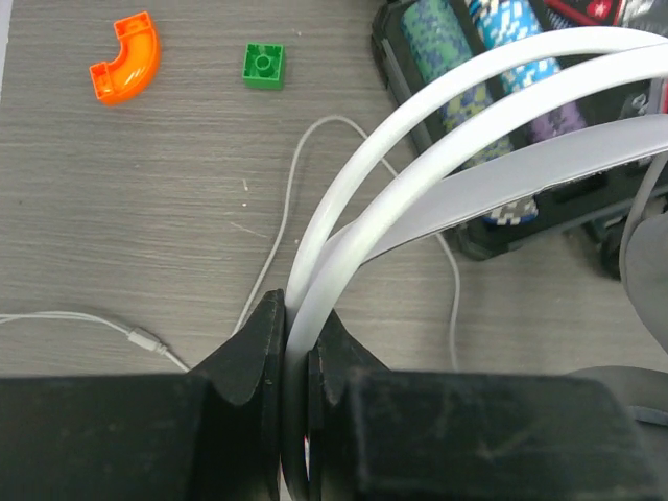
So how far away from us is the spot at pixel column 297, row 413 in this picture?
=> 10.1 cm.
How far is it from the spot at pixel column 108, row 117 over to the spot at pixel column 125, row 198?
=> 7.9 cm.
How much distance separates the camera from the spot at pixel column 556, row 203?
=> 33.2 cm.
